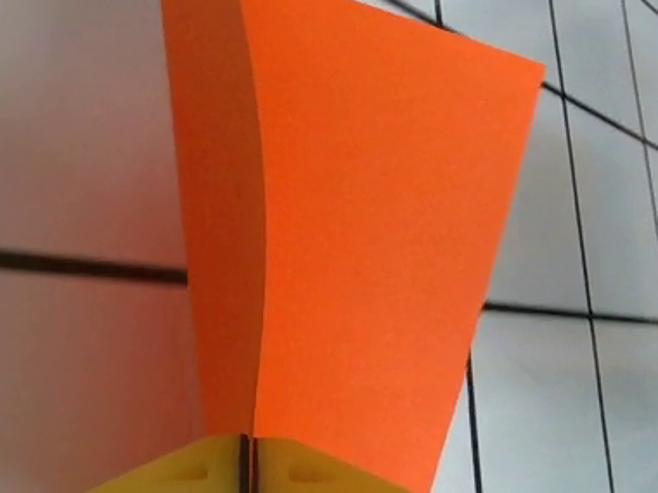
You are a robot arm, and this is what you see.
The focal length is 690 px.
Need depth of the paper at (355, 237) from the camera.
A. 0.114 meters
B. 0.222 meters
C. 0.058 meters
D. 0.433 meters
A
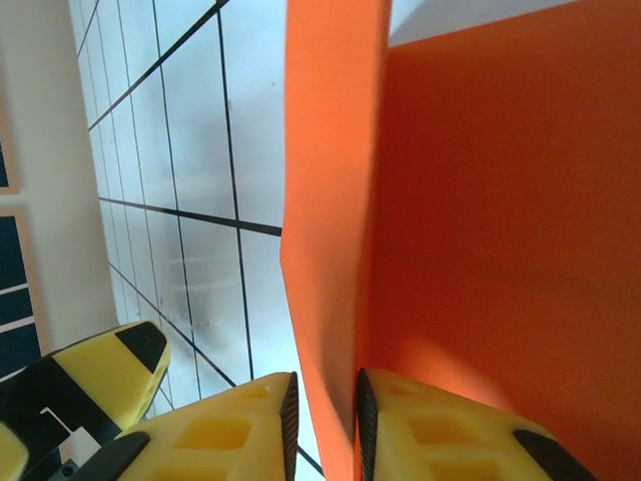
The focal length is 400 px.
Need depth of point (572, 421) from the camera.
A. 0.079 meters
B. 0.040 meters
A
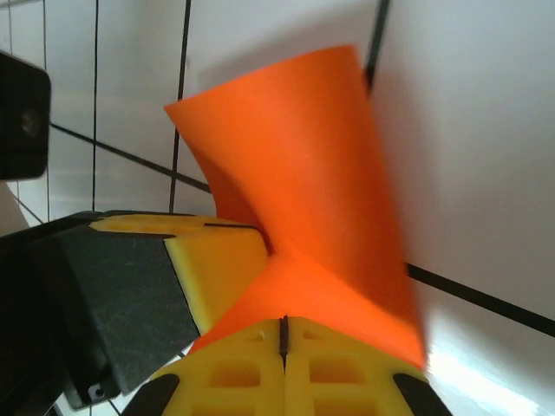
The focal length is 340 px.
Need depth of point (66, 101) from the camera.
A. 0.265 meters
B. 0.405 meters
A
